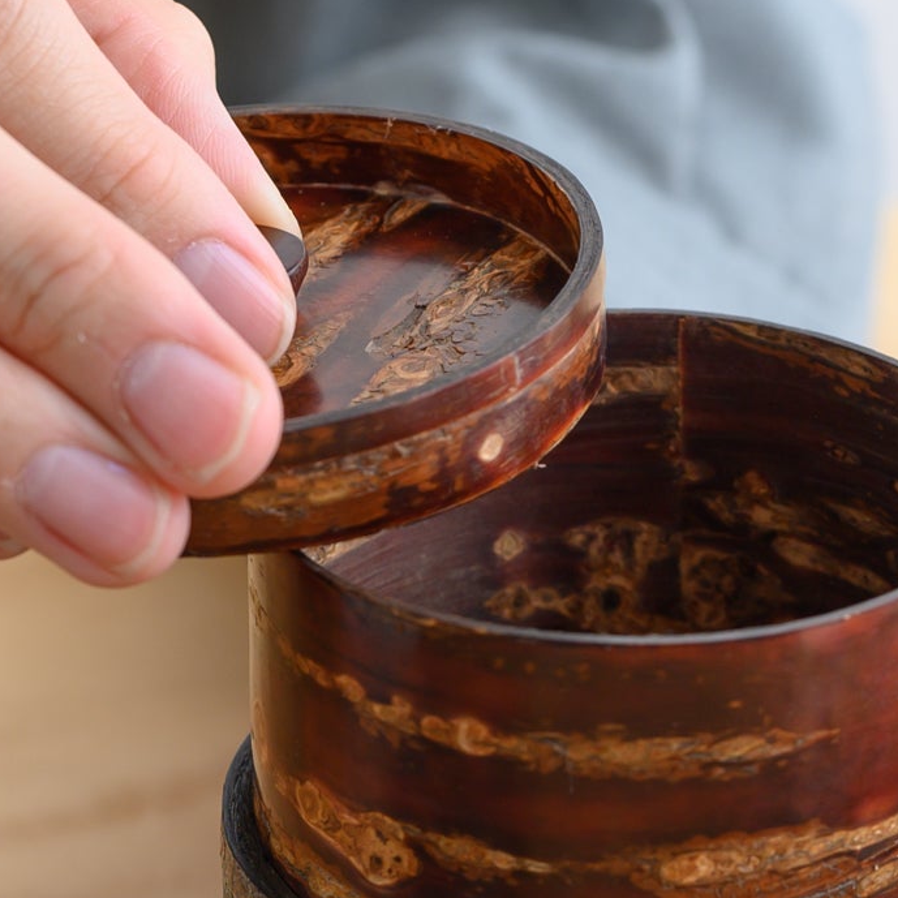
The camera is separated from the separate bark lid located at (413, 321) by 382 millimetres.
